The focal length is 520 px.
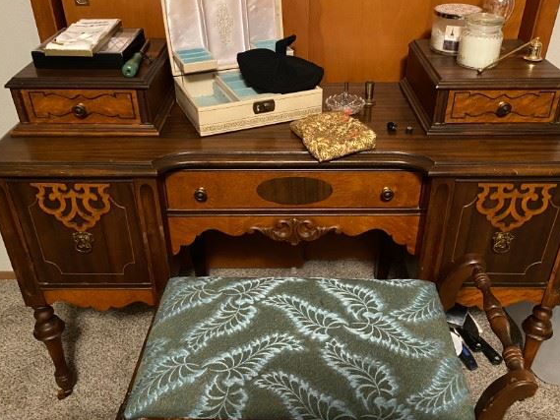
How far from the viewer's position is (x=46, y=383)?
1603mm

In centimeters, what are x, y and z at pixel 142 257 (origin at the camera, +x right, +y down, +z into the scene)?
(-34, 11, 129)

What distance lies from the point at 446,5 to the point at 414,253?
66 cm

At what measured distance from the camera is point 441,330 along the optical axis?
1.09m

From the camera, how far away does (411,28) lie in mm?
1471

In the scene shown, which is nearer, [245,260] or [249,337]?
[249,337]

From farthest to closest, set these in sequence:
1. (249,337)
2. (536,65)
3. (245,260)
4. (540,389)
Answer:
(245,260) → (540,389) → (536,65) → (249,337)

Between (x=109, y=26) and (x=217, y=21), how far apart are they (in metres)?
0.27

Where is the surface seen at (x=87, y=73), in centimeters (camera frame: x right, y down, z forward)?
(-45, -32, 122)

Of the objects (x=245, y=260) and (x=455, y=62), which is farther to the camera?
(x=245, y=260)

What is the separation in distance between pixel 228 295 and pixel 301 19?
810mm

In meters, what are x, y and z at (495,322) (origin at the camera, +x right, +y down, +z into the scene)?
(0.41, 0.21, 0.99)

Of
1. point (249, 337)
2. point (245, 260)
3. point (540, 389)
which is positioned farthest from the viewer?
point (245, 260)

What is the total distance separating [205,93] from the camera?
1.39m

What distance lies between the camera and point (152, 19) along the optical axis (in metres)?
1.46

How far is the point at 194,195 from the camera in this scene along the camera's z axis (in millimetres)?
1221

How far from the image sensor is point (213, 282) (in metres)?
1.20

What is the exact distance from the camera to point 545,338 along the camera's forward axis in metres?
1.41

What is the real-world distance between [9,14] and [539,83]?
1.41 meters

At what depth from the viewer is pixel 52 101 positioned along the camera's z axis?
1.22 m

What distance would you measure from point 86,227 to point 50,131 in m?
0.25

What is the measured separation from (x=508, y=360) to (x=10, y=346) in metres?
1.53

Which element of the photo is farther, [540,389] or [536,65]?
[540,389]
